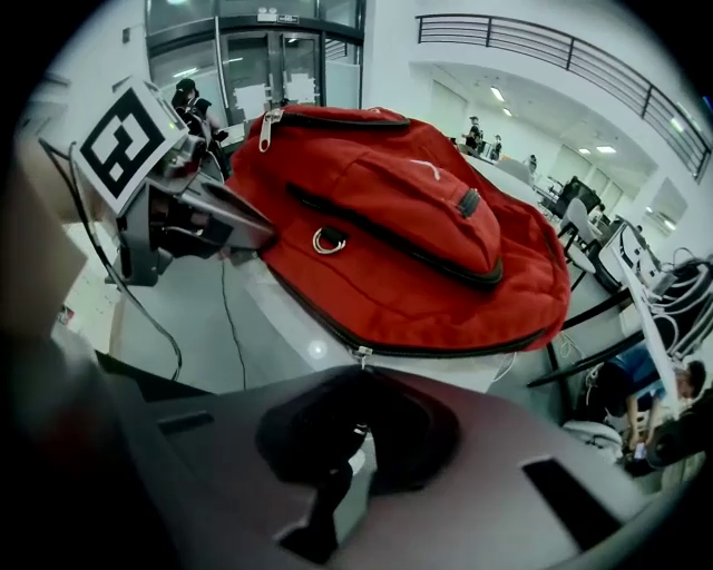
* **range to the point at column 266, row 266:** 0.164m
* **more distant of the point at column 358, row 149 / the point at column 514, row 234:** the point at column 514, row 234
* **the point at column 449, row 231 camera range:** 0.121m
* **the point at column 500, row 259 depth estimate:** 0.137m
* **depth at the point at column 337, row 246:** 0.158m
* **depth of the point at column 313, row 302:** 0.147m
